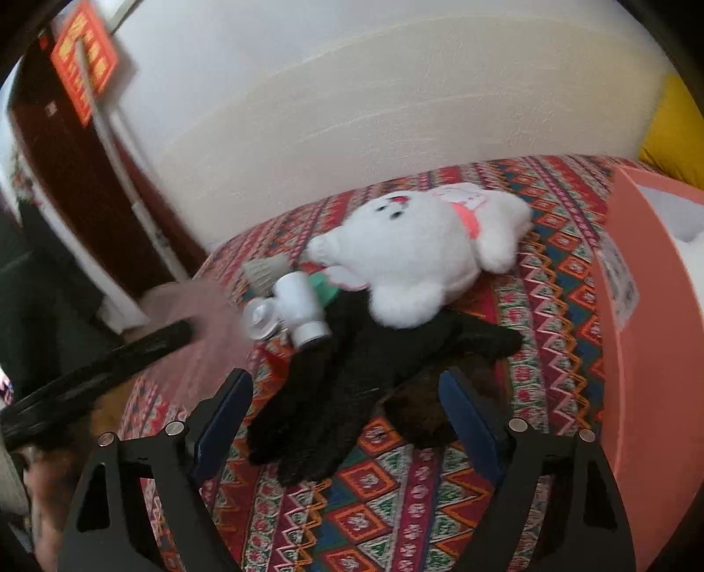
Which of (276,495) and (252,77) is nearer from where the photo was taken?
(276,495)

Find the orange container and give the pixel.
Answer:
[643,317]

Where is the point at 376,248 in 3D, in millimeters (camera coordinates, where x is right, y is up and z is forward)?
(25, 40, 216)

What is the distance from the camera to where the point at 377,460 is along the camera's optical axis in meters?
0.182

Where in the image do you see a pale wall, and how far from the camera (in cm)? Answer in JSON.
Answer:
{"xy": [352, 110], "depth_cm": 44.4}

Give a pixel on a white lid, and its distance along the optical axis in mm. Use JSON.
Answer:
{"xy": [262, 321], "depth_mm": 324}

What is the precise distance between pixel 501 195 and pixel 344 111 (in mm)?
385

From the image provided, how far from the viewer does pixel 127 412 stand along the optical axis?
36.0 centimetres

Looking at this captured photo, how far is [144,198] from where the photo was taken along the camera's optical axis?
24.87 inches

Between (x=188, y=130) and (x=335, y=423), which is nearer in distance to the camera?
(x=335, y=423)

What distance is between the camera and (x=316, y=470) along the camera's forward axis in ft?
0.616

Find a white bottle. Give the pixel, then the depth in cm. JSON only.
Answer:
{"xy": [302, 308], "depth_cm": 26.1}

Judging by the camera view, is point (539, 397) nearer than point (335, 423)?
Yes

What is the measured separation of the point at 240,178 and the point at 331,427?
632 mm

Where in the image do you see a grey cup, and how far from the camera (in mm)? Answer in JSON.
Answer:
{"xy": [264, 269], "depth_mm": 353}

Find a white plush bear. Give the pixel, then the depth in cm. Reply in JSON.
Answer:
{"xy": [418, 255], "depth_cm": 19.8}

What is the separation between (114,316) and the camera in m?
1.551

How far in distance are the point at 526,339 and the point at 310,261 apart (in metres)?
0.310

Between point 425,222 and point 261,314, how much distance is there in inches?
8.79

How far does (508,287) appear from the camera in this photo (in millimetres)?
231

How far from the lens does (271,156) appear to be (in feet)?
1.807

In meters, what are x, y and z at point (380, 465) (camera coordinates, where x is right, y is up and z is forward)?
(0.027, -0.130, 0.179)

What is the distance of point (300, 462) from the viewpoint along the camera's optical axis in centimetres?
19.5
